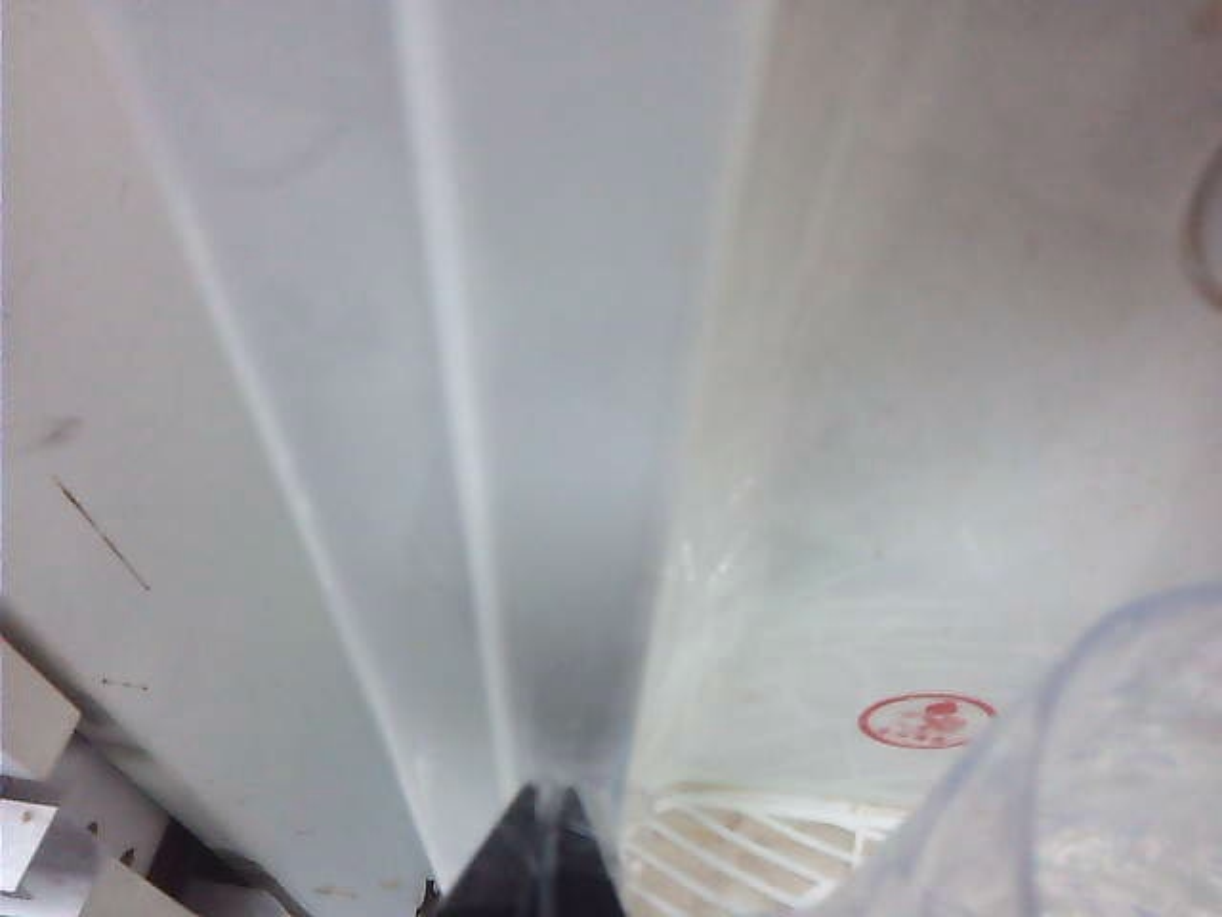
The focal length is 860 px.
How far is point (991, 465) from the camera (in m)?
0.12
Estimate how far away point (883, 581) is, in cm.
14.2
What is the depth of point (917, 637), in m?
0.15
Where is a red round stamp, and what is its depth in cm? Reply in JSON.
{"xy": [927, 719], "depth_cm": 17.1}
